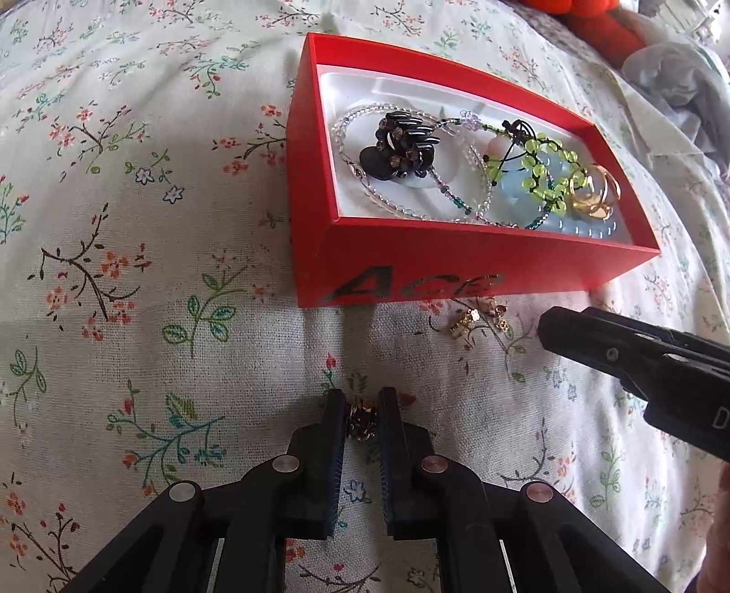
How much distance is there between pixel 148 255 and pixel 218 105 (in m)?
0.093

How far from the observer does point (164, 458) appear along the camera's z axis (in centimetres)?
9.2

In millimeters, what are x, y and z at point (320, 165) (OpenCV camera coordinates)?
(-11, -35, 78)

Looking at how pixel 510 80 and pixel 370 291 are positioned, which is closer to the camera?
pixel 370 291

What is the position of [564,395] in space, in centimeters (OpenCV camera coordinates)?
(9.9, 4.4, 14.3)

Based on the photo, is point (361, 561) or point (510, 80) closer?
point (361, 561)

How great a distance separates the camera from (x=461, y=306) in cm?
14.1

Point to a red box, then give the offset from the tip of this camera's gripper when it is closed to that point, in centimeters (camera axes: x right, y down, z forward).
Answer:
(456, 269), offset (3.1, -4.7, -2.1)

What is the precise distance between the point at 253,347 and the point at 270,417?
0.026m

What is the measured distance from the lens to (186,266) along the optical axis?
0.116 m

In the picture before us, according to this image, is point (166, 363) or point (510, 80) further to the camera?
point (510, 80)

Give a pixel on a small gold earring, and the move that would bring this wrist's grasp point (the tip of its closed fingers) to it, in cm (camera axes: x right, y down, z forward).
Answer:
(475, 319), offset (4.7, -2.9, 0.9)

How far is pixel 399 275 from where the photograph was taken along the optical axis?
0.106 meters

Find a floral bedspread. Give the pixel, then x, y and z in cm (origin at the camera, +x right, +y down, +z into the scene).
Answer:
[137, 228], at (-9.4, -3.2, 11.2)

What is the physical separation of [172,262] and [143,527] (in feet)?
0.319

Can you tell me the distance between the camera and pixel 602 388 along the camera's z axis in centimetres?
15.4

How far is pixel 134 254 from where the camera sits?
10.9cm

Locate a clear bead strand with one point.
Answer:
(411, 210)

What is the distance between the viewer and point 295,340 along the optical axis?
4.91 inches

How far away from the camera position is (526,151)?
0.116 m

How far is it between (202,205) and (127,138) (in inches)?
2.55
